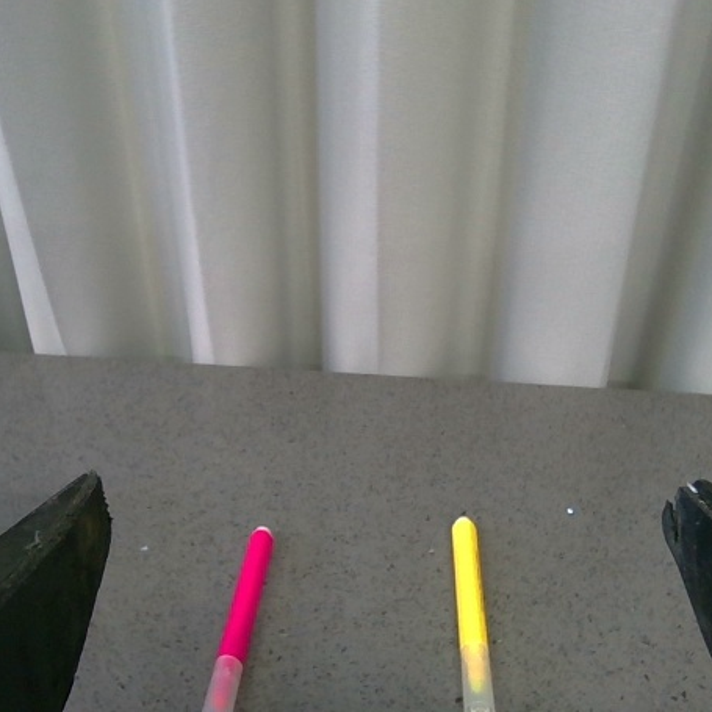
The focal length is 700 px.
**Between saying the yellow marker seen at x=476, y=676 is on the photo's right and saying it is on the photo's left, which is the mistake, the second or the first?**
the second

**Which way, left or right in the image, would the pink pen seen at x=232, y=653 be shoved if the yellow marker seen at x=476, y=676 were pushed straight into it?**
left

